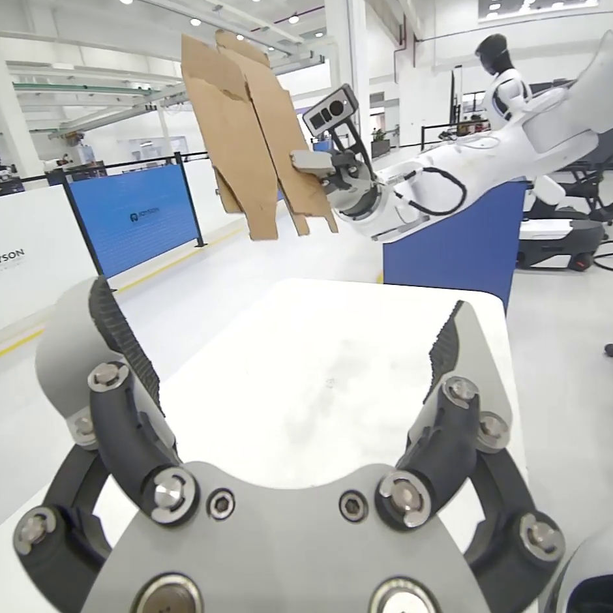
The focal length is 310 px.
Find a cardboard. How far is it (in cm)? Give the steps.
Position in the image: (216, 87)
Endpoints: (202, 42), (265, 239)
Size in the image = √((265 - 202)² + (239 - 42)²) = 207 px
Real size ≈ 17.1 cm
Depth = focal length × real size / size in the image = 310 × 17.1 / 207 = 25.6 cm
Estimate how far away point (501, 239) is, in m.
1.386
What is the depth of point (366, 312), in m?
0.739
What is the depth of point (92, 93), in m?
5.206
